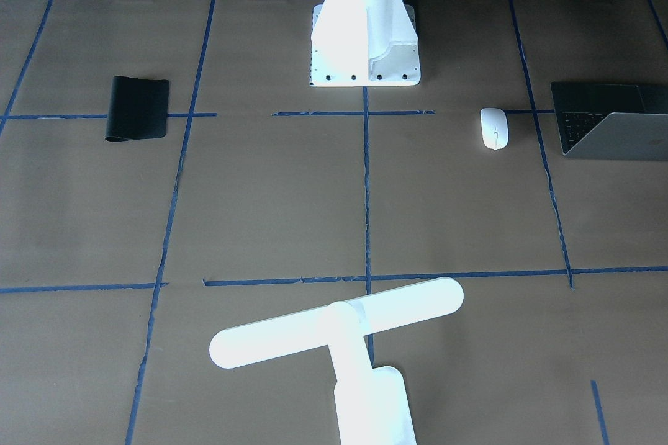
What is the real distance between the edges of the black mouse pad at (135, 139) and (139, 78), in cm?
15.9
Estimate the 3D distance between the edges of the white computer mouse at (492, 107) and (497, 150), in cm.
11.0
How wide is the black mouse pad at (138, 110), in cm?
12.8
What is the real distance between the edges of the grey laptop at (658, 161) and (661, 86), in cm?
23.1
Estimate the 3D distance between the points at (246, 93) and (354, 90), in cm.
25.2
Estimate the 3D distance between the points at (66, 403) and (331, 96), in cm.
78.3
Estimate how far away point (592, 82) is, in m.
1.065
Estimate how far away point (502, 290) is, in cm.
84.0
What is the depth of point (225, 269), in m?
0.829
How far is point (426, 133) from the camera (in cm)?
98.0
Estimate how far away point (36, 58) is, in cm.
101.8
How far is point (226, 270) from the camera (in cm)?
82.9
